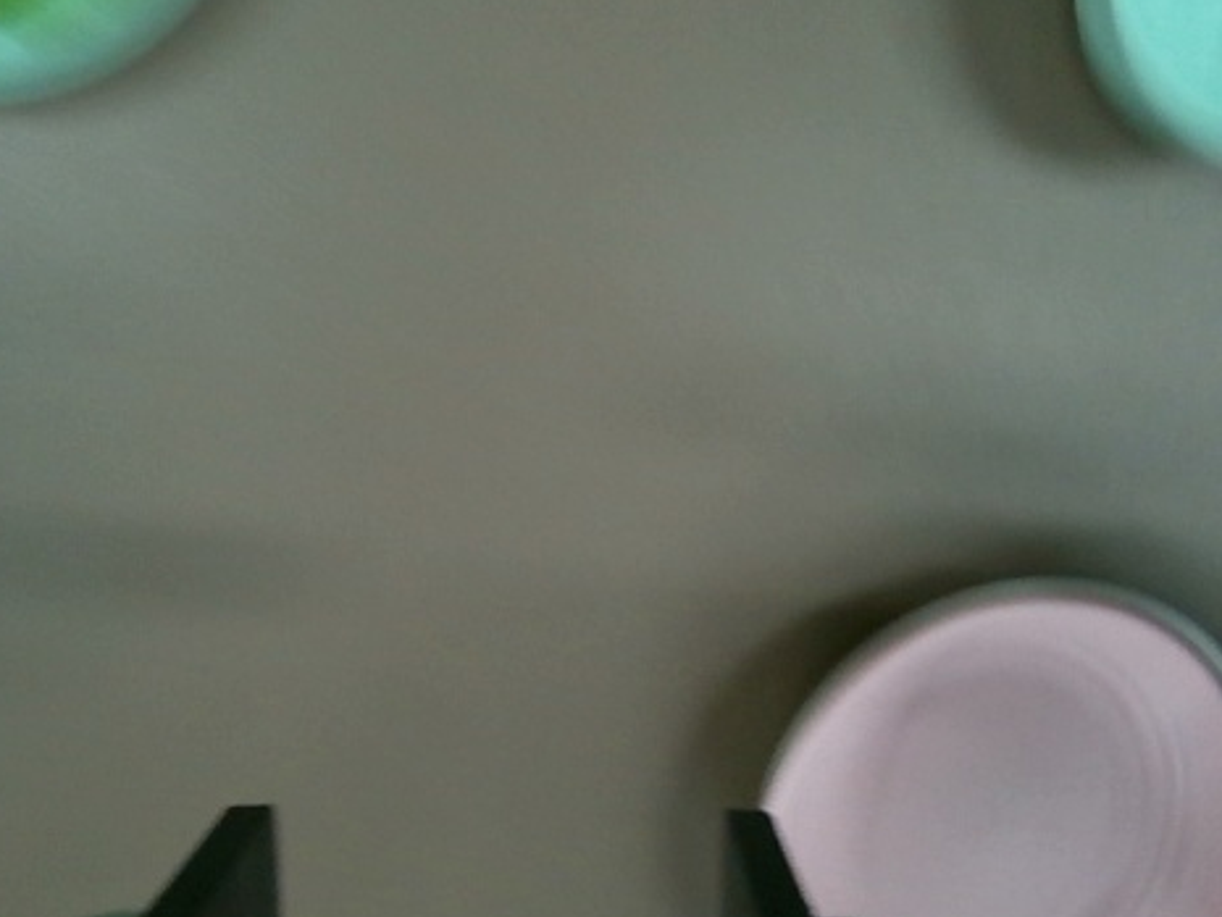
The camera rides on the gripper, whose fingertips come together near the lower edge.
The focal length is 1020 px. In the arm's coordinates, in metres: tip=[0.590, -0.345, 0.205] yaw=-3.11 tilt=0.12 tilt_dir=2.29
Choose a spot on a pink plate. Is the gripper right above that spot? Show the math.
Pink plate: at (1013, 784)
Going straight down, the gripper lands at: (487, 584)
Gap right in the picture ≈ 0.192 m
Gap up in the picture ≈ -0.082 m
Picture right, in the arm's axes = (cos(yaw), sin(yaw)) = (cos(-3.11), sin(-3.11)) = (-1.000, -0.032)
Picture up, in the arm's axes = (-sin(yaw), cos(yaw)) = (0.032, -1.000)
Move = gap right * picture right + gap up * picture up = 0.192 * (-1.000, -0.032) + (-0.082) * (0.032, -1.000) = (-0.195, 0.076) m
New position = tip + move = (0.590, -0.345) + (-0.195, 0.076) = (0.395, -0.269) m
Distance to move = sqrt((-0.195)^2 + 0.076^2) = 0.209 m
Lined up (within 0.02 m)? 0.209 >= 0.02, so no
